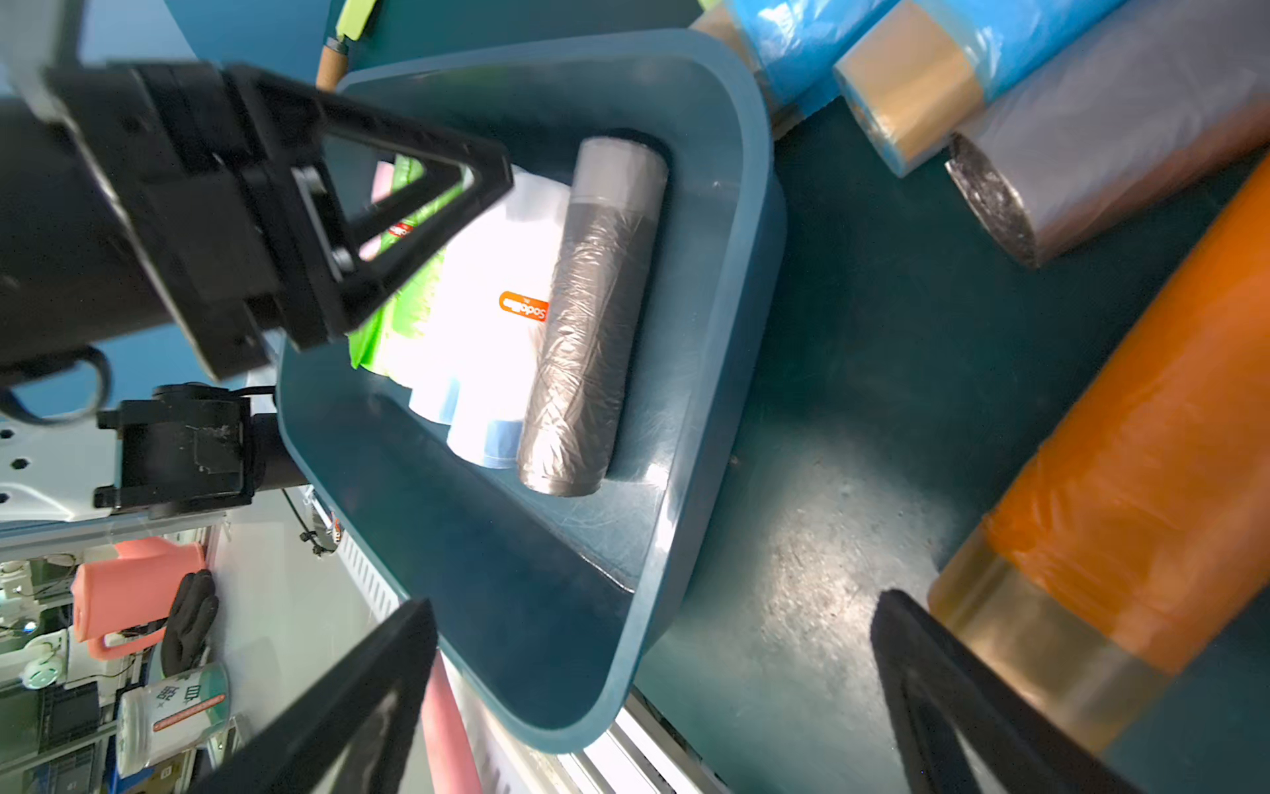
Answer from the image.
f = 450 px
1. For a two-finger grasp, how wide is the dark grey roll @ x=619, y=175?
Options: 8.7 cm | 4.2 cm
4.2 cm
2. Find the depth of the dark grey roll @ x=619, y=175.
Options: 5.1 cm | 10.0 cm | 38.9 cm | 19.8 cm
19.8 cm
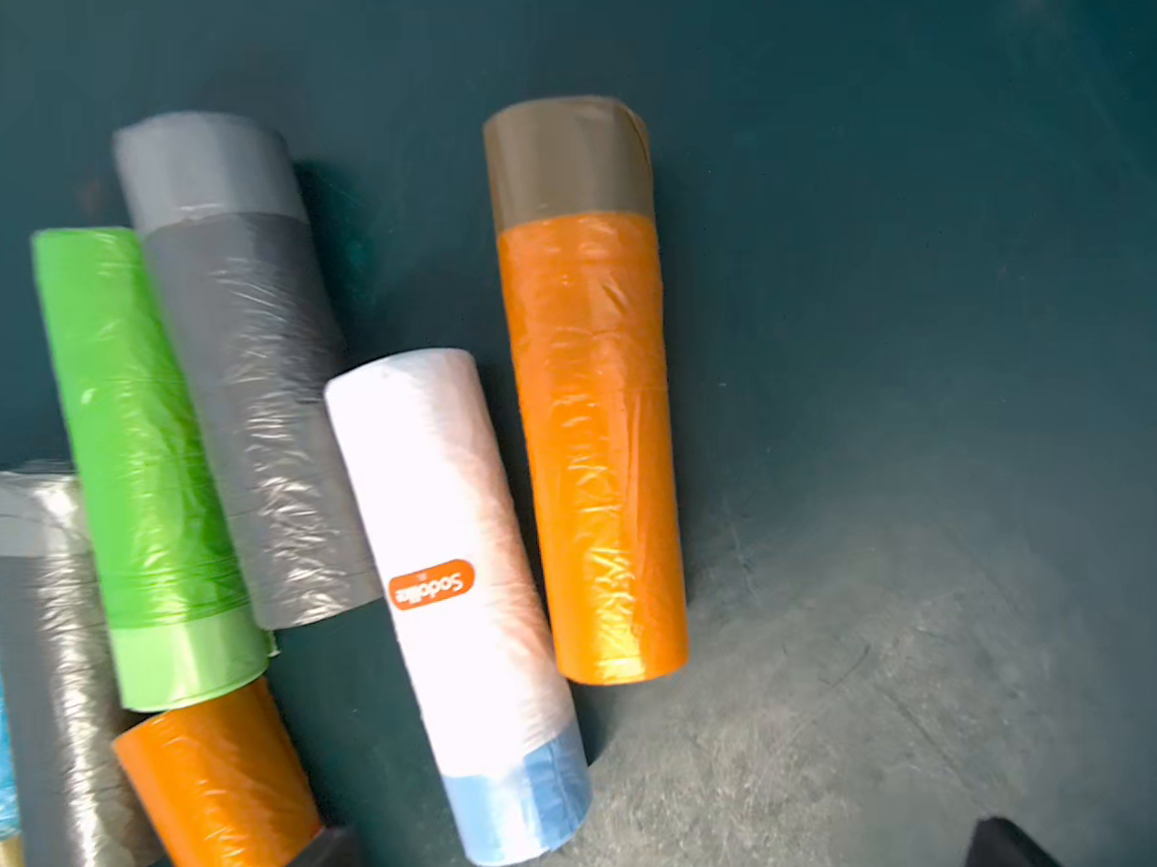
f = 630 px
3. For a two-finger grasp, how wide is the orange roll @ x=564, y=147?
Options: 2.3 cm | 4.0 cm | 1.3 cm | 0.8 cm
4.0 cm
4. Find the depth of the green roll @ x=188, y=644.
Options: 21.2 cm | 38.0 cm
21.2 cm
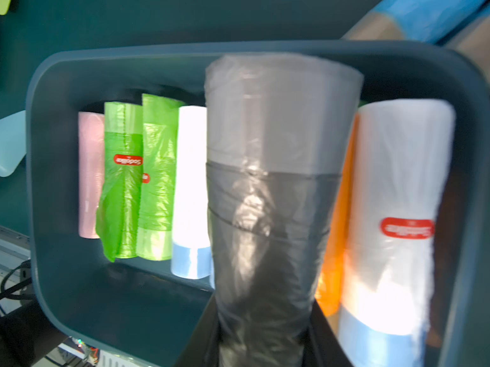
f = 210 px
5. For a two-finger grasp, how wide is the green roll @ x=119, y=200?
Options: 5.1 cm | 3.5 cm | 1.7 cm | 2.4 cm
3.5 cm
6. Find the depth of the green roll @ x=119, y=200.
Options: 97.4 cm | 9.6 cm | 20.8 cm | 45.0 cm
20.8 cm
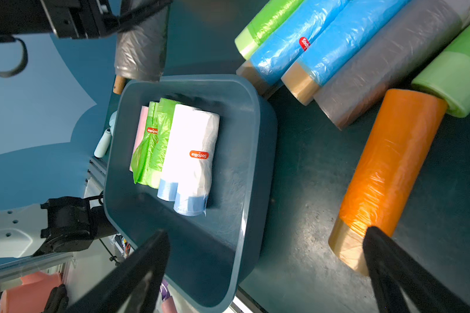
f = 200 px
7. Find the depth of the orange roll @ x=411, y=113.
Options: 9.2 cm | 5.4 cm | 26.8 cm | 15.8 cm
15.8 cm
